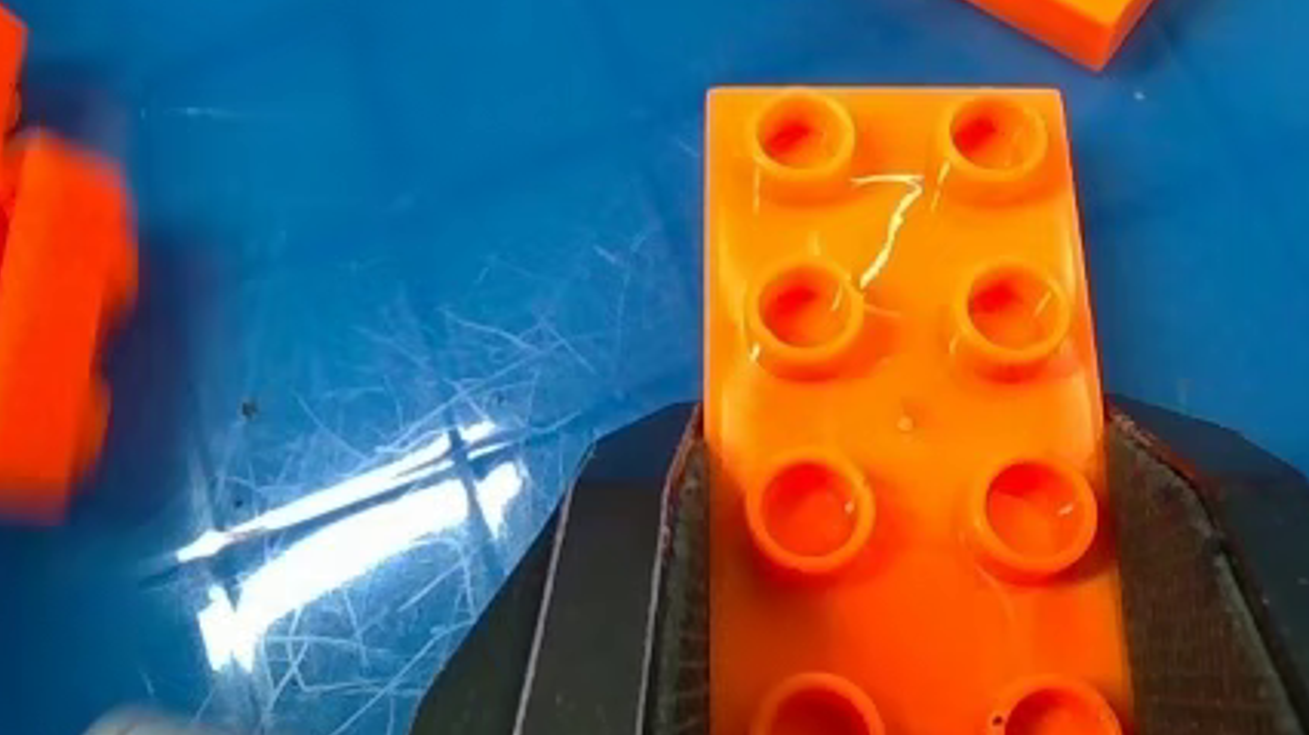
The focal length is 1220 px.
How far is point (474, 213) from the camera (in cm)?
12.3
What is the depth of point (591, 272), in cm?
11.9
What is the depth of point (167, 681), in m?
0.109
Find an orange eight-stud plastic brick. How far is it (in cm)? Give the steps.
Pixel: (908, 465)
Edges: (718, 483), (1105, 474)
Span in pixels = sqrt((1105 - 718)^2 + (483 - 474)^2) = 387 px
True span ≈ 2.9 cm
Depth = focal length * true span / span in pixels = 1220 * 2.9 / 387 = 9.1 cm
